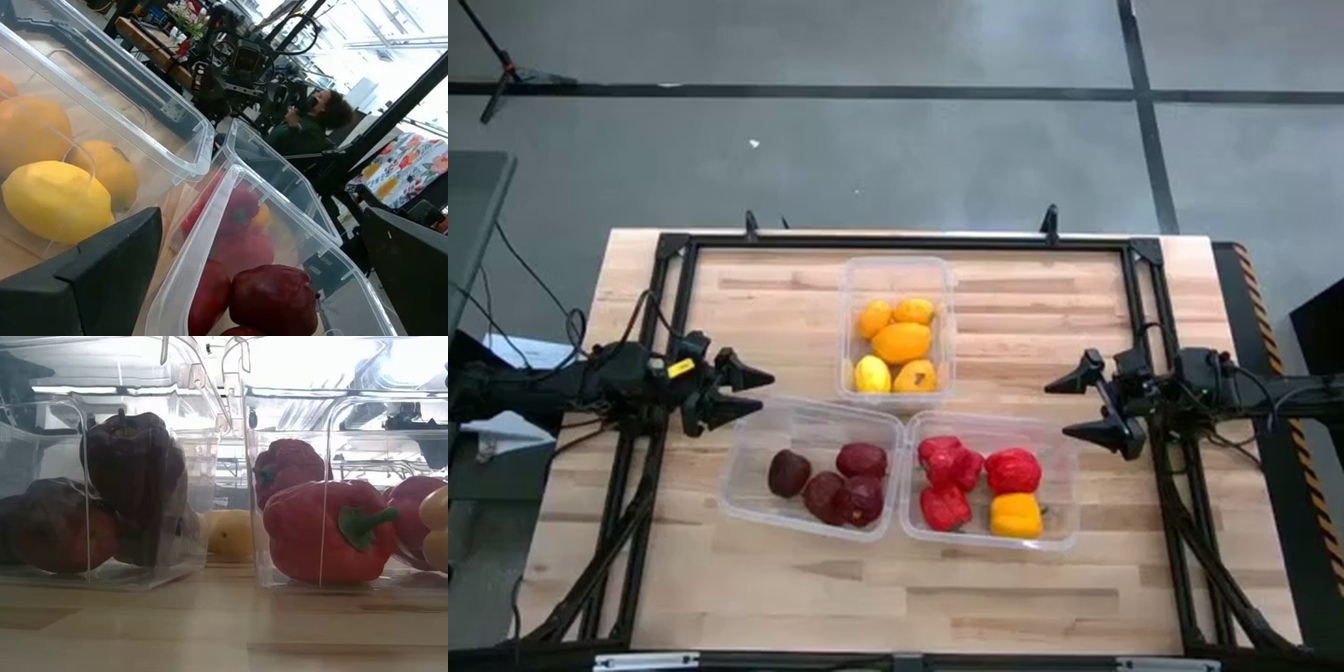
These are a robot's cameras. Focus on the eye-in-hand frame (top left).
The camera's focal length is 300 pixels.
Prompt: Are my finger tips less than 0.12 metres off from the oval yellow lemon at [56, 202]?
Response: no

